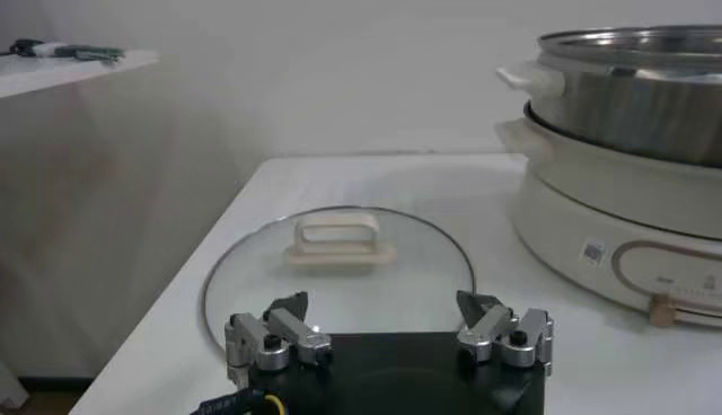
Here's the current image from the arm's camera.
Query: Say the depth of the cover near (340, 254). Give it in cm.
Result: It's 38.8 cm away.
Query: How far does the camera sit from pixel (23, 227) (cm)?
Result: Its depth is about 81.3 cm.
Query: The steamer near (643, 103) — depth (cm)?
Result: Depth: 26.4 cm.
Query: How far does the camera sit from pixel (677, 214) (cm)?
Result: That's 27.8 cm.
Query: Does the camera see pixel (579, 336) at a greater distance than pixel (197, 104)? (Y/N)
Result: N
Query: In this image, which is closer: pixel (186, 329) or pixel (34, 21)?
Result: Pixel (186, 329), by the look of it.
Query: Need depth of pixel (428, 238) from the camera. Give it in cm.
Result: About 45.2 cm.
